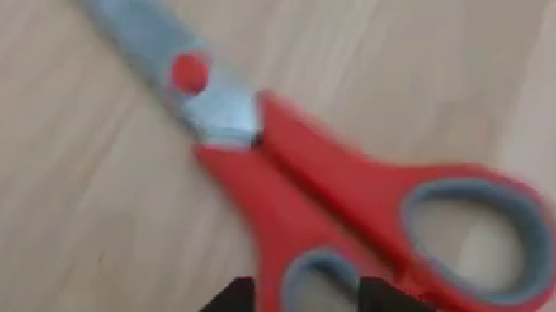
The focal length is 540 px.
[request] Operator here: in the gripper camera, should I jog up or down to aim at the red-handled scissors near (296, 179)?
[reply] Up from the camera's view.
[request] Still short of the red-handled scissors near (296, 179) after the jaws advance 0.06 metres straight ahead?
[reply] nope
